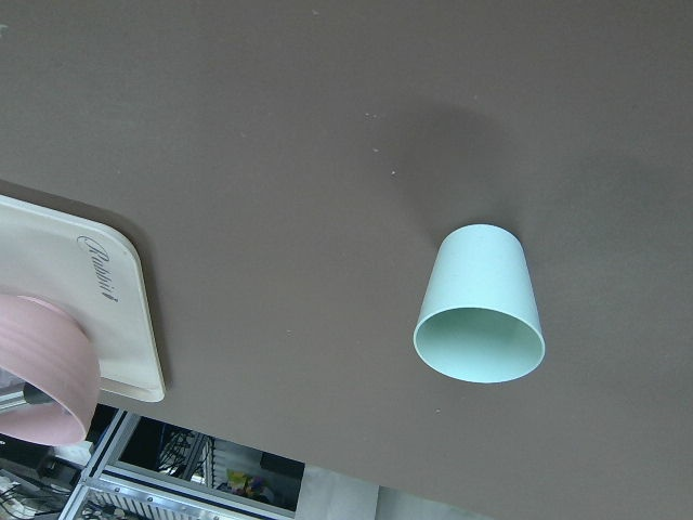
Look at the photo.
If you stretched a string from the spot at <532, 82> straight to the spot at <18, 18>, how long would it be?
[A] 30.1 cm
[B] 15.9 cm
A
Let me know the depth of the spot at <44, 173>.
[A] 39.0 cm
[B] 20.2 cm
A
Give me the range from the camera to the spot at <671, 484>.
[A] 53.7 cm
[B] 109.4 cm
A
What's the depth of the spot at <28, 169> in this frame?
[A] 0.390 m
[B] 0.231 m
A
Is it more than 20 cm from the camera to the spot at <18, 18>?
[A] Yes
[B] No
A
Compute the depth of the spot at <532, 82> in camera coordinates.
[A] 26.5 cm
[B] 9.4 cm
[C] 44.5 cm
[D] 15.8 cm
A
